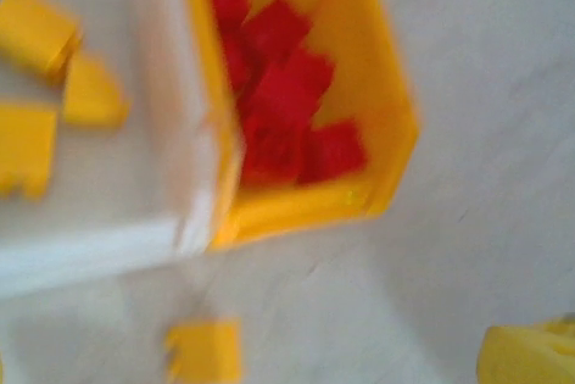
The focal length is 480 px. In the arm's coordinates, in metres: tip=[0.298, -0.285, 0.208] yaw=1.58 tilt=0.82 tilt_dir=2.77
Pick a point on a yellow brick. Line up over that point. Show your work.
Yellow brick: pixel (17, 149)
Where the gripper would land: (109, 331)
Error right in the image ≈ -0.054 m
Error up in the image ≈ 0.087 m
Image right, in the arm's axes = (cos(yaw), sin(yaw)) = (cos(1.58), sin(1.58)) = (-0.009, 1.000)
Image up, in the arm's axes = (-sin(yaw), cos(yaw)) = (-1.000, -0.009)
Move = error right * image right + error up * image up = -0.054 * (-0.009, 1.000) + 0.087 * (-1.000, -0.009) = (-0.087, -0.055) m
Goal = tip + move = (0.298, -0.285) + (-0.087, -0.055) = (0.211, -0.340) m
Distance to move = sqrt((-0.087)^2 + (-0.055)^2) = 0.103 m
Lined up before the move (within 0.02 m)? 0.103 >= 0.02, so no
